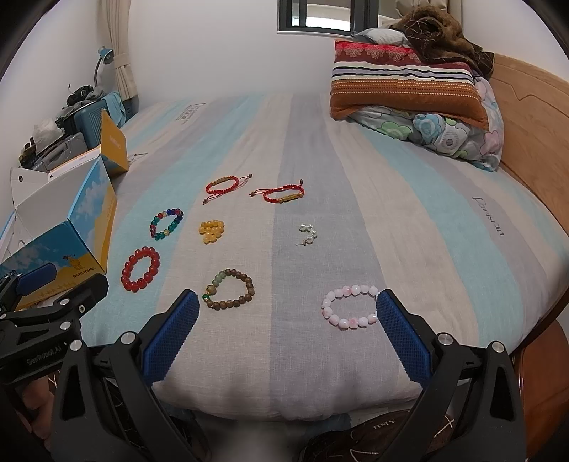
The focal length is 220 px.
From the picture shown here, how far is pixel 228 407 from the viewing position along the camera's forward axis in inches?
6.26

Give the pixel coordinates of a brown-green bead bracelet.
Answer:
(229, 289)

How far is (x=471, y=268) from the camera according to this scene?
270 mm

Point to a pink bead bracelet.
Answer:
(350, 306)

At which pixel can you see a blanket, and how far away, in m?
(409, 85), 0.581 m

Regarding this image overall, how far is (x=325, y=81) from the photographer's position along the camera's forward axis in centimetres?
103.8

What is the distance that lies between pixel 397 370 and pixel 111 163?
67.9 cm

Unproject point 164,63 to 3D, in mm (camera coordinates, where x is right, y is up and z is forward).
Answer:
(-779, 1043, 884)

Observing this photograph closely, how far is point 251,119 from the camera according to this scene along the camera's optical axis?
796mm

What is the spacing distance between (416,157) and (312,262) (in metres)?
0.56

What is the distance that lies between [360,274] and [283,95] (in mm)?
1112

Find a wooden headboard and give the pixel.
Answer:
(533,117)

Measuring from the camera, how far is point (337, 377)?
0.18 m

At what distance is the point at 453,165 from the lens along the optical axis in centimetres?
58.0

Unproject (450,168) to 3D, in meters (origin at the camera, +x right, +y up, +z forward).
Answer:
(0.517, 0.203, 0.550)

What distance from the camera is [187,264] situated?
0.919ft

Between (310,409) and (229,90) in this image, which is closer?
(310,409)

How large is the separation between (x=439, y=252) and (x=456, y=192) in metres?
0.26

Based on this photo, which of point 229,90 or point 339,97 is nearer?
point 339,97

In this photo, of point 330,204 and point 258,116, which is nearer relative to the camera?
point 330,204

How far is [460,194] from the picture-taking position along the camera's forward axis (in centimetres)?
43.0
